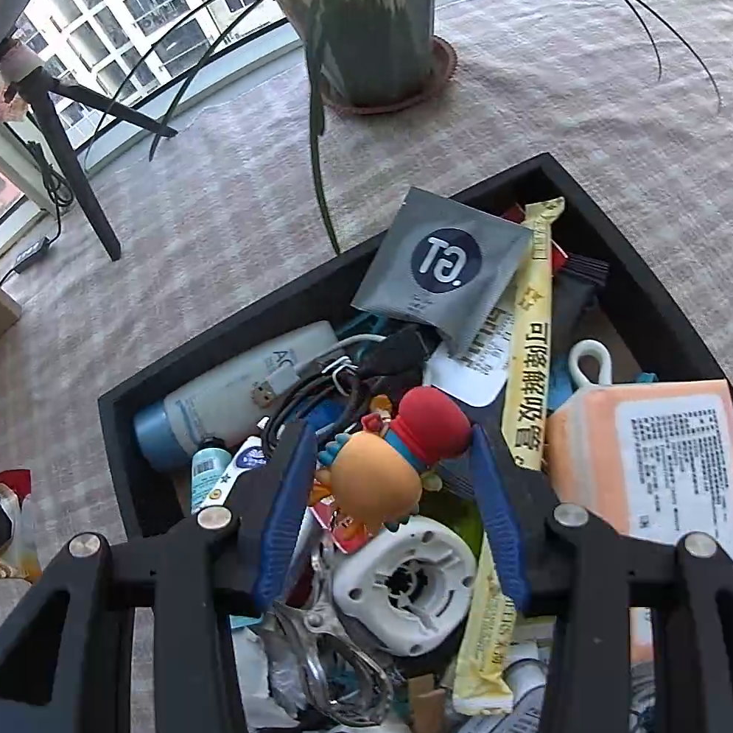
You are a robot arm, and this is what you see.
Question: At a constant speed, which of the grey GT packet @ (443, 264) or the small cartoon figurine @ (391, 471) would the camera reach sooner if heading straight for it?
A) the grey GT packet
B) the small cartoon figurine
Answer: B)

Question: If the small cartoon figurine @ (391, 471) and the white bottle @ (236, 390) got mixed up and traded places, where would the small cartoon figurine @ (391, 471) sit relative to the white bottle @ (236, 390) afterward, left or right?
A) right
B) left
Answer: B)

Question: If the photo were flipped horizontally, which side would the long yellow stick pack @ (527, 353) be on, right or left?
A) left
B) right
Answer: A)

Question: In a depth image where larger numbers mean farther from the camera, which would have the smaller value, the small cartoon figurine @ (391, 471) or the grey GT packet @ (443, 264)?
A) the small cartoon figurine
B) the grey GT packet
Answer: A)

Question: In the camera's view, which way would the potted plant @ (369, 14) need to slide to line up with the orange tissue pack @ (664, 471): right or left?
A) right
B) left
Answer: A)

